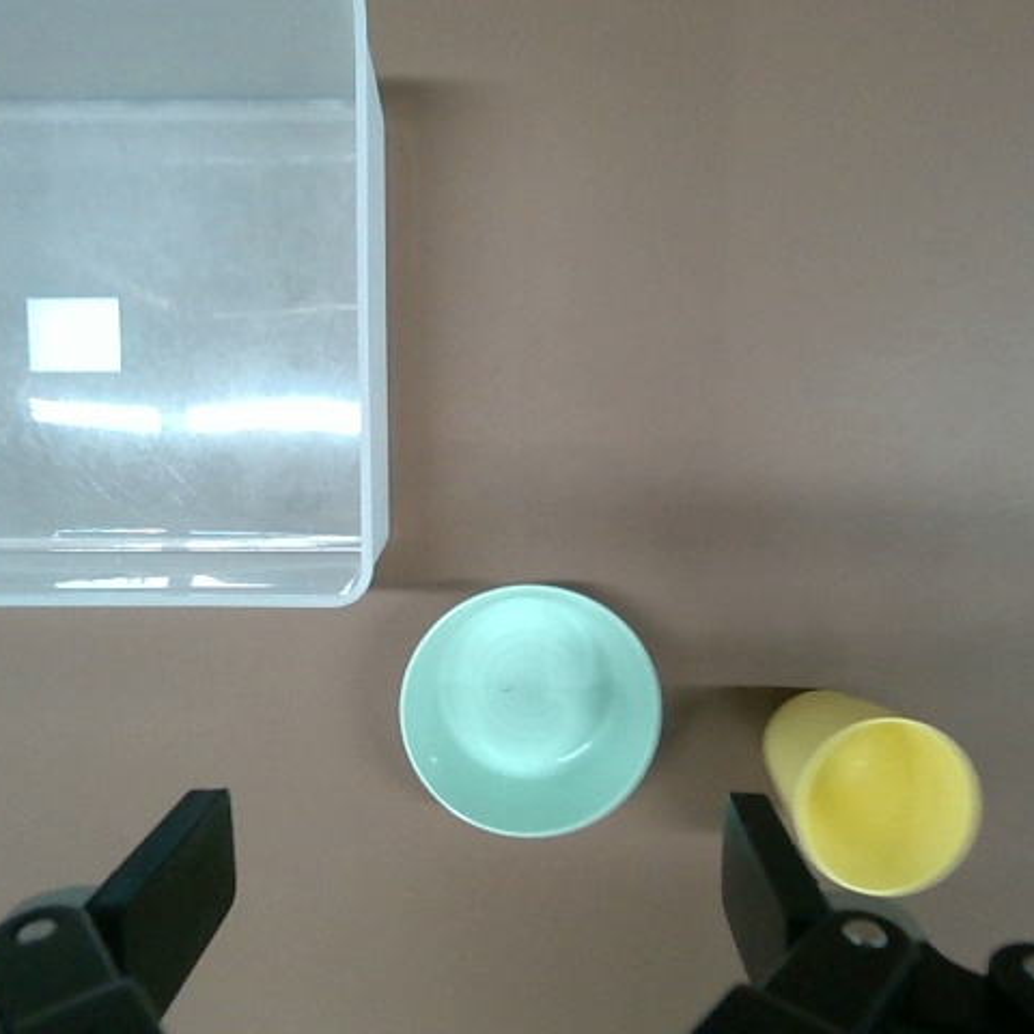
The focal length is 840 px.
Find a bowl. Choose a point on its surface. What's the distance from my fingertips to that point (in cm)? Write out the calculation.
Where the fingertips would meet: at (477, 841), depth ≈ 16.4 cm
Bowl: at (528, 709), depth ≈ 42.7 cm
Forward = object depth - fingertip depth = 42.7 - 16.4 = 26.3 cm
Right of the fingertips ≈ 1.0 cm
Down from the fingertips ≈ 3.2 cm
Distance = sqrt(forward^2 + right^2 + down^2) = sqrt(26.3^2 + 1.0^2 + 3.2^2) = 26.5 cm
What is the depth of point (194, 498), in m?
0.42
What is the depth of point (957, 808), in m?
0.35
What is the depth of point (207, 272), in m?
0.41
